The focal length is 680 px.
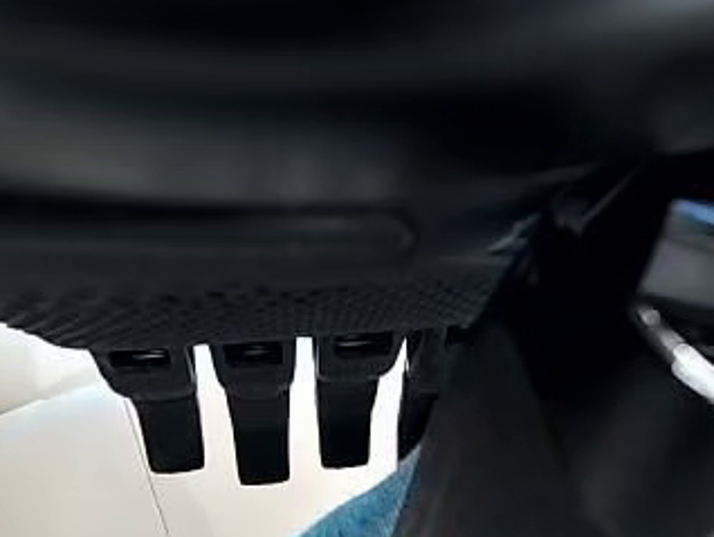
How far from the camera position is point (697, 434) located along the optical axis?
0.048m

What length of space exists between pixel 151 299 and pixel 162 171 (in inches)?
0.74

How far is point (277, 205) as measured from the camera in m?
0.064

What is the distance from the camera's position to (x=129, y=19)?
5.3 cm

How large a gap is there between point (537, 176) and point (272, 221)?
2.4 cm

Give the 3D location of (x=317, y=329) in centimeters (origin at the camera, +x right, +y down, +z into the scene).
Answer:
(-0.5, 0.7, 8.3)

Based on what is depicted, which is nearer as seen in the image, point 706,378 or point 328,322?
point 706,378

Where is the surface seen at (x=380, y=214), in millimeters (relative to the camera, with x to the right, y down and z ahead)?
(2, -5, 66)

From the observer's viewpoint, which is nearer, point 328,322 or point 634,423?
point 634,423

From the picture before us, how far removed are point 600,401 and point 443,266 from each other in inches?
0.97

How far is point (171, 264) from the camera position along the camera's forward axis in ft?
0.227

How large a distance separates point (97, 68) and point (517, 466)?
47mm

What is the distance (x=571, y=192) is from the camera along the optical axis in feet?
0.209

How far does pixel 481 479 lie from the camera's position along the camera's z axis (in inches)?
2.36

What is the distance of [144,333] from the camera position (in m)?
0.081

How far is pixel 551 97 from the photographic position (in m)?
0.057

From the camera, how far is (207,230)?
0.216 feet

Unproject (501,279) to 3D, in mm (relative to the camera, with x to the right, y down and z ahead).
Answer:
(14, 1, 66)

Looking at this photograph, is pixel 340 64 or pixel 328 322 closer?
pixel 340 64
